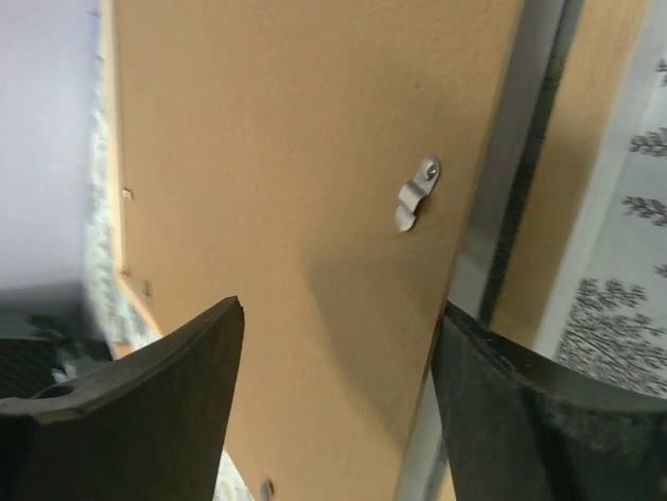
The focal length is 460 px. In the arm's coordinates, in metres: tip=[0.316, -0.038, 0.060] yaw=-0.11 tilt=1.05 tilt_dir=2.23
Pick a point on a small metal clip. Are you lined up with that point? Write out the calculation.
Small metal clip: pixel (417, 193)
Where the gripper would land if lowered straight down: (396, 291)
Error right in the picture ≈ 0.008 m
Error up in the picture ≈ 0.036 m
Picture right, in the arm's axes = (cos(yaw), sin(yaw)) = (cos(-0.11), sin(-0.11)) = (0.994, -0.110)
Picture up, in the arm's axes = (-sin(yaw), cos(yaw)) = (0.110, 0.994)
Move = error right × picture right + error up × picture up = 0.008 × (0.994, -0.110) + 0.036 × (0.110, 0.994) = (0.012, 0.035) m
Target = tip + move = (0.316, -0.038) + (0.012, 0.035) = (0.328, -0.003) m
Distance to move = √(0.012² + 0.035²) = 0.037 m
Lined up (within 0.02 m)? 0.037 ≥ 0.02, so no
